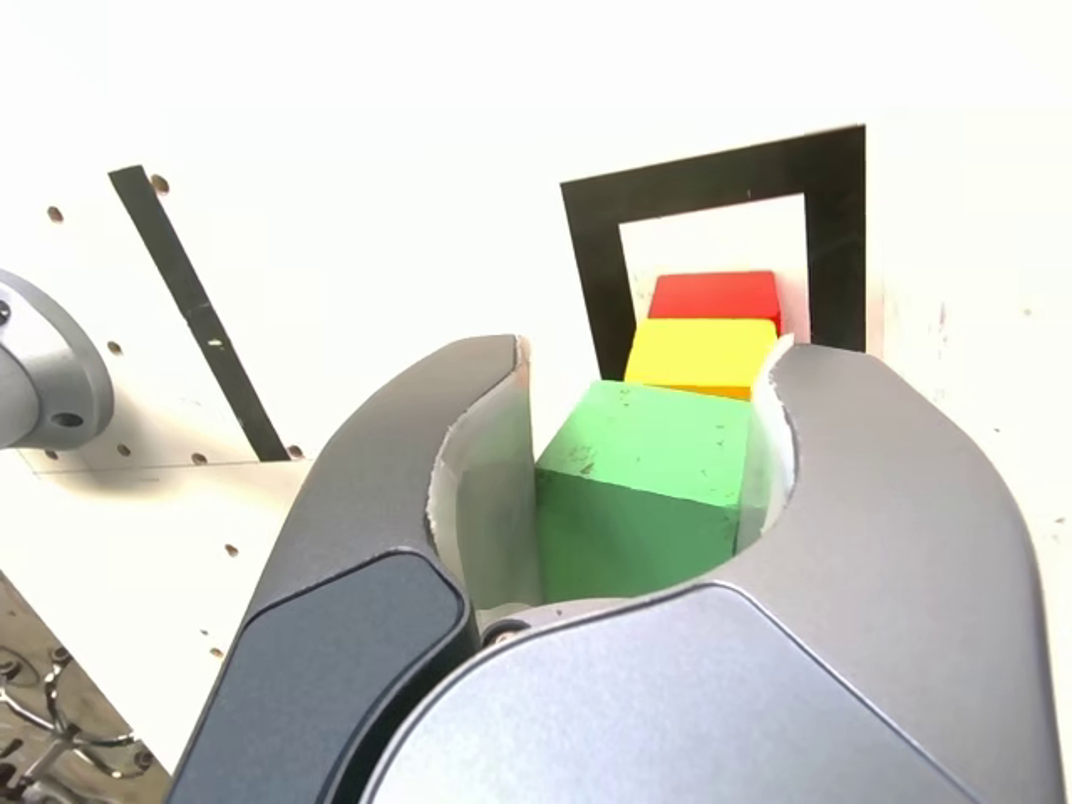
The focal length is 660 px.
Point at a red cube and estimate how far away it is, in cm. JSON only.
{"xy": [719, 297], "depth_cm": 21.4}
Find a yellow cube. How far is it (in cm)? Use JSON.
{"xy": [704, 355], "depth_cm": 18.2}
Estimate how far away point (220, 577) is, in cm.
40.7
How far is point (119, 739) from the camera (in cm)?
211.2
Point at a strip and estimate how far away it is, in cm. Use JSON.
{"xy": [193, 309], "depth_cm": 30.1}
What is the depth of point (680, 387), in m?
0.174
